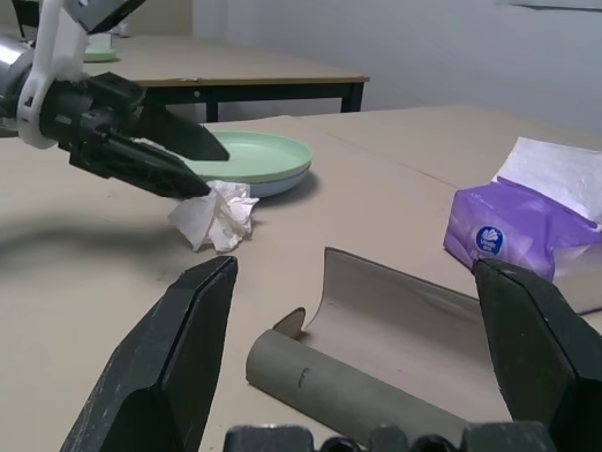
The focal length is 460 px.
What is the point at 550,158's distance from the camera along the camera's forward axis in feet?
1.227

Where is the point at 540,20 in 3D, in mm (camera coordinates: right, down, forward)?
(726, -625, 1367)

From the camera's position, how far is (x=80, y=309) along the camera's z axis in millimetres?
290

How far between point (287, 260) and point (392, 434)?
1.037 feet

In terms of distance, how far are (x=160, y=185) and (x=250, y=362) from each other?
140 mm

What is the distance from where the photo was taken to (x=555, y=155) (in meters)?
0.371

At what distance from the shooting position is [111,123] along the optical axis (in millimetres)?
305

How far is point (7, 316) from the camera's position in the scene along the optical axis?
10.89 inches

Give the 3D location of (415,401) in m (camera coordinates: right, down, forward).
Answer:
(0.054, 0.083, 0.212)

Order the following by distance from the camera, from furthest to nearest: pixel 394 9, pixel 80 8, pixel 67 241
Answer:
pixel 394 9 → pixel 67 241 → pixel 80 8

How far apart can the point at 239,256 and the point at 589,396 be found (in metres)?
0.314

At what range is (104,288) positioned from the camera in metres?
0.312

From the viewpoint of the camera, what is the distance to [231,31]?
2.533 metres

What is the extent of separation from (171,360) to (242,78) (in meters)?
1.209

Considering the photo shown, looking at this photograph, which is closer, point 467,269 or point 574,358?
point 574,358

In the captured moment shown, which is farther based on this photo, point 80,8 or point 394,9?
point 394,9

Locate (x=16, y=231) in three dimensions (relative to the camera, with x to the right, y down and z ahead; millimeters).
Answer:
(-232, 4, 371)

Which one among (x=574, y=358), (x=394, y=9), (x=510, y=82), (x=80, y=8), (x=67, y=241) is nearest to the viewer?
(x=574, y=358)

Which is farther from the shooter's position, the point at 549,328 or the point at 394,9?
the point at 394,9

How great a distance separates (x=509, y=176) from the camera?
0.400 metres

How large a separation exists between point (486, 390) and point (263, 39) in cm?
236.1

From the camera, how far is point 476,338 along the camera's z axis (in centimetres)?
25.9
